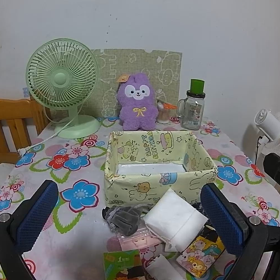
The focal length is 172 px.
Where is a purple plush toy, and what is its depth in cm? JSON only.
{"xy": [139, 102], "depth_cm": 58.9}
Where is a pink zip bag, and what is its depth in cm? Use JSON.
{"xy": [139, 239], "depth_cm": 24.0}
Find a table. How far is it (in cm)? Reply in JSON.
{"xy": [59, 249], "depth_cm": 22.0}
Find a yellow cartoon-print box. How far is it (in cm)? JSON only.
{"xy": [140, 185], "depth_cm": 25.8}
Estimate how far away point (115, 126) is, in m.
0.647
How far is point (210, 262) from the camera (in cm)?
17.0
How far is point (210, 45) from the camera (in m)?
0.607
